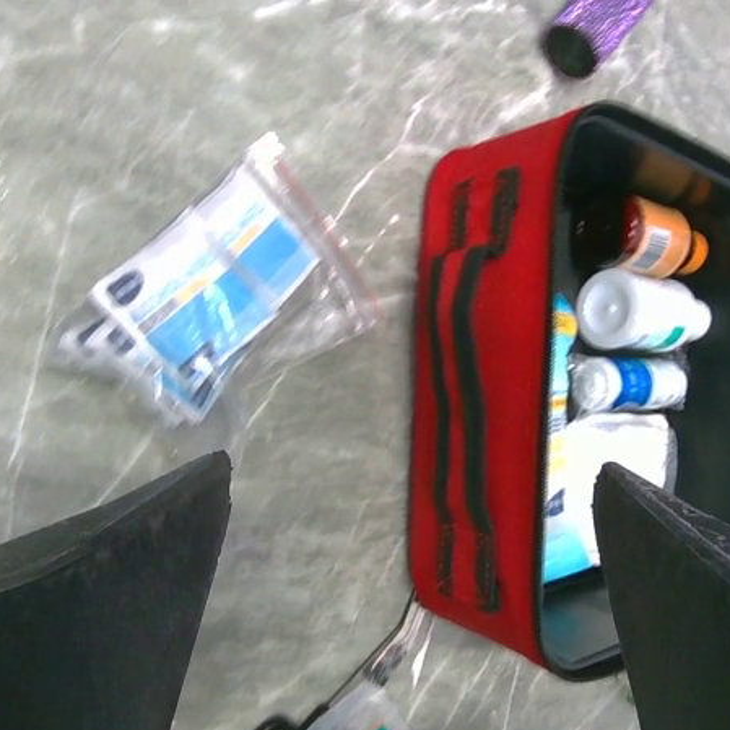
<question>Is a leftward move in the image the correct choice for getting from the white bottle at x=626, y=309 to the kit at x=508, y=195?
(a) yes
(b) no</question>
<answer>a</answer>
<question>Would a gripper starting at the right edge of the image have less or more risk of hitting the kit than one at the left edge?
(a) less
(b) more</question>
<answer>b</answer>
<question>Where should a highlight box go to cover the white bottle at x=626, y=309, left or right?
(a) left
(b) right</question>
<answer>b</answer>
